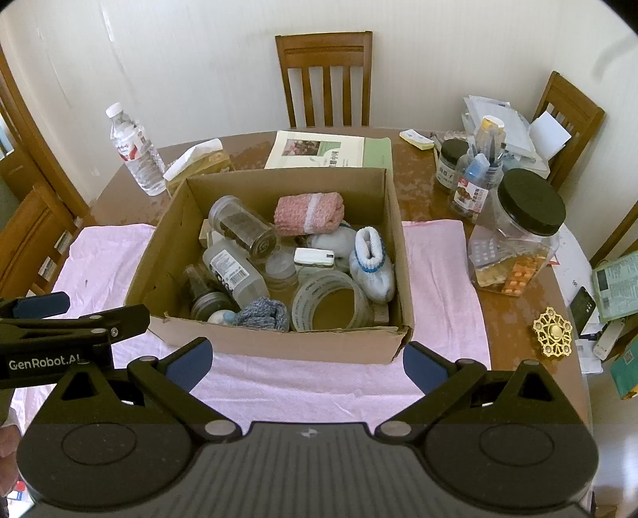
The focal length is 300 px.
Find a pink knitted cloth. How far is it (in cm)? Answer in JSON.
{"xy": [309, 213], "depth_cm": 36.0}
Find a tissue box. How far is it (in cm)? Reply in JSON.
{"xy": [197, 159], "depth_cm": 50.3}
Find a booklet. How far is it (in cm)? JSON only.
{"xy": [327, 150], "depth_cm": 53.1}
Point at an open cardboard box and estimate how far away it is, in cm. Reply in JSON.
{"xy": [399, 247], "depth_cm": 28.5}
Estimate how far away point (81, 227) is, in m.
0.539
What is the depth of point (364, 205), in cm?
40.0
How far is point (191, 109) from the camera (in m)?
1.214
